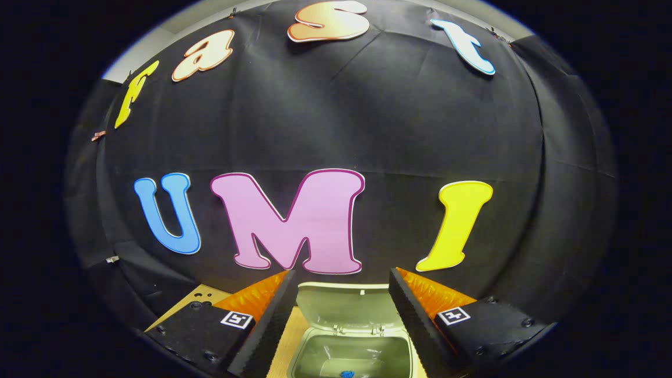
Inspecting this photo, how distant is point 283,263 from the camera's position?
1.421 ft

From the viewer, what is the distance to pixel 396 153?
353 millimetres

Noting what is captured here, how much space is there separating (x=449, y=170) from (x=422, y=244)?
0.209m

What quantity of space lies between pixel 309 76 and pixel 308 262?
0.486 meters

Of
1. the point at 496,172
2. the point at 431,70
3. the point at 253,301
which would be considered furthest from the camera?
the point at 496,172

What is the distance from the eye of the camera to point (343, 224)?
0.391 meters

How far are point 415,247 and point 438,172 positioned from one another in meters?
0.210

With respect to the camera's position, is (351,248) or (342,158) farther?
(351,248)

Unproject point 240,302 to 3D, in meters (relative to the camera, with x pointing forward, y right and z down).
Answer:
(0.080, -0.057, 0.075)

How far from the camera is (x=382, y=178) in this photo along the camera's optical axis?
36.5 cm

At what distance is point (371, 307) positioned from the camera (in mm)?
204

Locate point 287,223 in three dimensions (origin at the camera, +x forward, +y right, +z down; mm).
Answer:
(393, -105, 85)

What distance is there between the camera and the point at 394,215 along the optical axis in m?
0.384

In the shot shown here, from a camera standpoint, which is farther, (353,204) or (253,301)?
(353,204)

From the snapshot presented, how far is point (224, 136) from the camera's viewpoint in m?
0.350

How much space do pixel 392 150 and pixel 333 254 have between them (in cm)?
29.3

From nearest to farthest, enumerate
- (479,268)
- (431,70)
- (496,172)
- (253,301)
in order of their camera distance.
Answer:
(253,301), (431,70), (496,172), (479,268)

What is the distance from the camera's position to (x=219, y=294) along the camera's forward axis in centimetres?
59.2

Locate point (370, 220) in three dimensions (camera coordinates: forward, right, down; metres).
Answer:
(0.389, 0.073, 0.077)

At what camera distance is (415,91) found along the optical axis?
323 millimetres

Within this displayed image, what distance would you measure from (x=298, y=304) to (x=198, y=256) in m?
0.459

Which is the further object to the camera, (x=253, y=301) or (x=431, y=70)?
(x=431, y=70)

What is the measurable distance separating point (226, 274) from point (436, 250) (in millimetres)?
646
